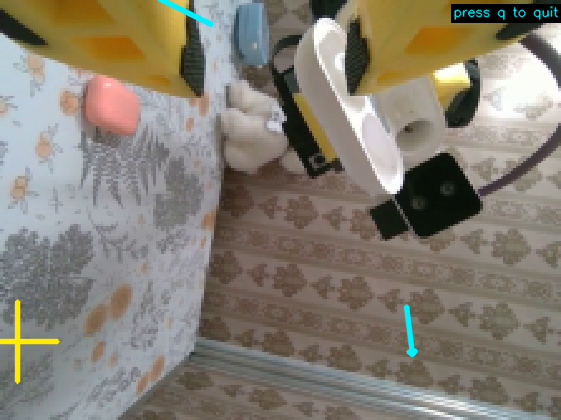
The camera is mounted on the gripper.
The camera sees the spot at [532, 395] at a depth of 24.6 inches.
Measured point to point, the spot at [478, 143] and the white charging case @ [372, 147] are 26.0 inches apart.
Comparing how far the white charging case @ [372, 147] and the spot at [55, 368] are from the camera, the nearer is the white charging case @ [372, 147].
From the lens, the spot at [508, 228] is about 25.4 inches away.
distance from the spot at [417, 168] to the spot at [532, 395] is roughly 26.9 inches
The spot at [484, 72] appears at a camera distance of 26.3 inches.
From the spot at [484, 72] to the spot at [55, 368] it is 32.2 inches.
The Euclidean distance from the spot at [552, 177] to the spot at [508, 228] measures 4.9 inches.
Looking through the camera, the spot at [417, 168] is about 7.8 inches away.
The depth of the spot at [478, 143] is 26.1 inches.
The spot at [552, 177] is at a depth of 25.1 inches.
